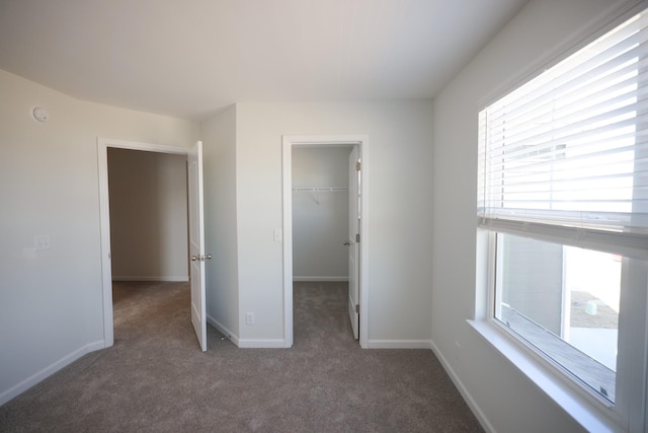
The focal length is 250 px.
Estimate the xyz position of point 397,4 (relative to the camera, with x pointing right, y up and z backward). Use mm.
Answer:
(353, 1016, -1203)

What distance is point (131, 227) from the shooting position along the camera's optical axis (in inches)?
174

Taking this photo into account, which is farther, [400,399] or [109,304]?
[109,304]

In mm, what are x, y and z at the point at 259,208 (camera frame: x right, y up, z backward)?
(-611, 77, -2381)

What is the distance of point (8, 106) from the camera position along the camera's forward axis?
71.4 inches

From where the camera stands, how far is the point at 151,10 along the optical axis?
4.03ft

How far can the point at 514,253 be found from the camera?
147cm

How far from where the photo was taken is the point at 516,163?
133 cm

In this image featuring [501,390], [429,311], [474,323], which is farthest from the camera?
[429,311]

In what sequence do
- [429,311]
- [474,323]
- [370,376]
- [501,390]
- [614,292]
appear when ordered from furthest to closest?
1. [429,311]
2. [370,376]
3. [474,323]
4. [501,390]
5. [614,292]

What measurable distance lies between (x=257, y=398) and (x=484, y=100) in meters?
2.49

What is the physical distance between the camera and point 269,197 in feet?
7.80

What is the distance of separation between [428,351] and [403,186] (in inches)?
61.4

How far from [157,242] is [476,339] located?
4.82 metres

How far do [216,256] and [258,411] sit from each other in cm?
155

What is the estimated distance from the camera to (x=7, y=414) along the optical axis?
1.64 metres

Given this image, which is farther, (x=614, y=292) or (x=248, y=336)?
(x=248, y=336)

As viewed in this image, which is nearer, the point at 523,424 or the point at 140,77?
the point at 523,424

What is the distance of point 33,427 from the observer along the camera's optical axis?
5.09ft

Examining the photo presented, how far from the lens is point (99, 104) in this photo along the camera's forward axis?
7.70 ft

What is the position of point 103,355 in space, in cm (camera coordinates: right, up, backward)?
(-201, -126, -228)

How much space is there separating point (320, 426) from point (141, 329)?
2.30m

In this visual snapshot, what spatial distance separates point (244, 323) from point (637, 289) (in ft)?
8.32
